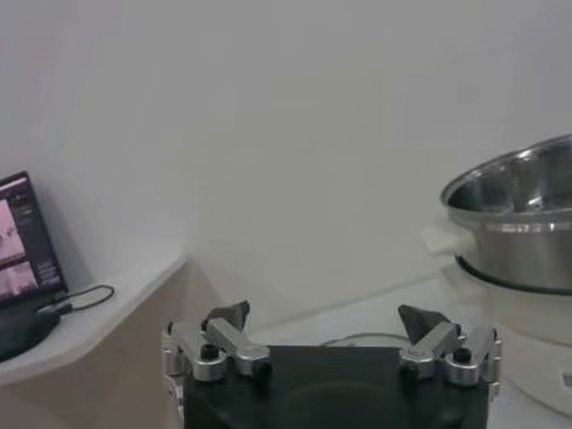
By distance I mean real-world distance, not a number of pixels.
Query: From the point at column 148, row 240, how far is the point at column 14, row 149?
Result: approx. 322 mm
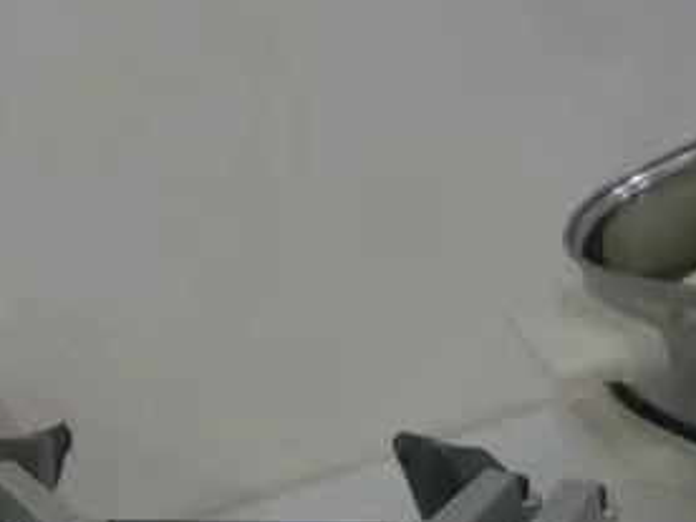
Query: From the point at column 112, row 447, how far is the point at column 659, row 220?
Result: approx. 484 mm
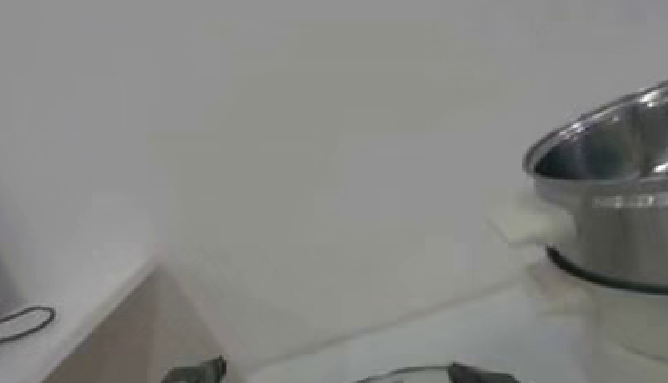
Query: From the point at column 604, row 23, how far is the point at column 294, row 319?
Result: approx. 529 mm
